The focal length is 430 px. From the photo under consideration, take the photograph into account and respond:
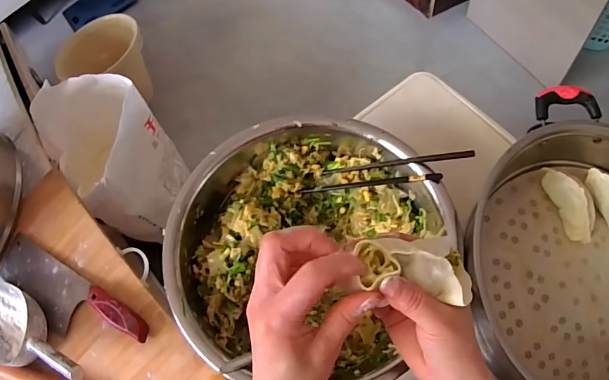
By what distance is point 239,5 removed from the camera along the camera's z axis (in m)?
1.469

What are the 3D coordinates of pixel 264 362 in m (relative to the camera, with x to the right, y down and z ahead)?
(-0.029, 0.119, 0.284)

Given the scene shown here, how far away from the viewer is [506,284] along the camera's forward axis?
0.454m

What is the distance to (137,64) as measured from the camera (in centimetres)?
109.1

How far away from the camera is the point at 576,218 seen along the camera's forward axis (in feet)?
1.455

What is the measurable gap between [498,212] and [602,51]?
124.5cm

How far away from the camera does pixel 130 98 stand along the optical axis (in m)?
0.675

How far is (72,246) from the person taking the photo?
565mm

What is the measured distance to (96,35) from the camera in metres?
1.038

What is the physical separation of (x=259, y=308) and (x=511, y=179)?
0.381 meters

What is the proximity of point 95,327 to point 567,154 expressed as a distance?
678mm

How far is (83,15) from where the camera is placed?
1474 mm

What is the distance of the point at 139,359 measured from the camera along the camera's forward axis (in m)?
0.489

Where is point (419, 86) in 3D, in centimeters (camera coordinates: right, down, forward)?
(18.1, -16.7, 66.3)

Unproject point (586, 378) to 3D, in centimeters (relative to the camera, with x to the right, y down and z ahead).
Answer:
(32.7, 21.1, 38.7)
